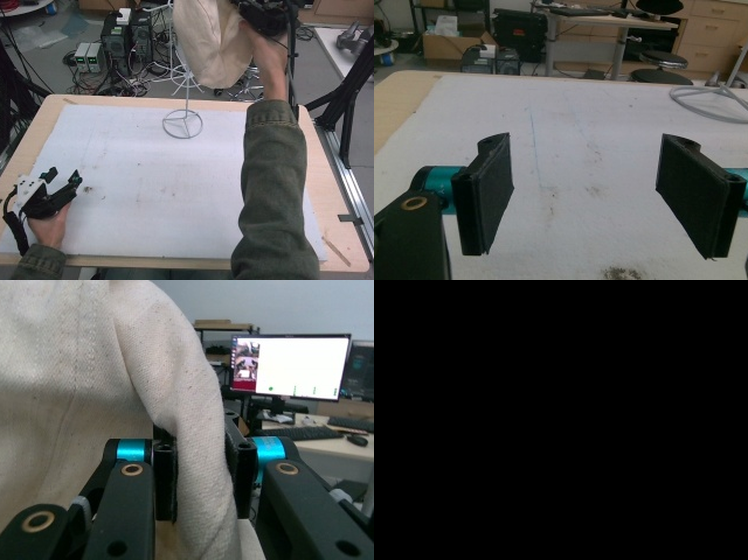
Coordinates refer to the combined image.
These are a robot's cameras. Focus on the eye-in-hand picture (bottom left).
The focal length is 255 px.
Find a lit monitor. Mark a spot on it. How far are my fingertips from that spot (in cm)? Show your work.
Where the fingertips would meet: pixel (187, 434), depth ≈ 11.2 cm
Lit monitor: pixel (293, 368), depth ≈ 143.2 cm
Ahead = object depth − fingertip depth = 143.2 − 11.2 = 132.0 cm
Right of the fingertips ≈ 71.0 cm
Down from the fingertips ≈ -29.9 cm
Total distance = √(ahead² + right² + down²) = √(132.0² + 71.0² + (-29.9)²) = 152.8 cm
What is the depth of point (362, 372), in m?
1.372
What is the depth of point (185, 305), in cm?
300.3
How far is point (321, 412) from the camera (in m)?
1.891
